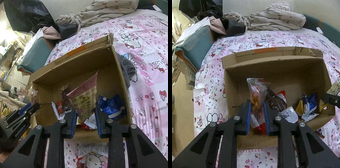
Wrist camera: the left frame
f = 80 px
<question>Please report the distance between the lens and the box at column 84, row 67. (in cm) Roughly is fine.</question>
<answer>Approximately 22 cm</answer>
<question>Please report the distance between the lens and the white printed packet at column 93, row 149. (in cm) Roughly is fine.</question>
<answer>Approximately 14 cm</answer>
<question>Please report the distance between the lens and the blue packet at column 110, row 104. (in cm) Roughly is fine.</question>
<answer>Approximately 19 cm</answer>
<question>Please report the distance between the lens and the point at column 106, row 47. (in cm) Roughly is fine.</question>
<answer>Approximately 14 cm</answer>
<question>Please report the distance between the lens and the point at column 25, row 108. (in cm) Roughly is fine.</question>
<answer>Approximately 16 cm</answer>
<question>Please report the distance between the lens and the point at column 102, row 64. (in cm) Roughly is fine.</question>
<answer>Approximately 21 cm</answer>
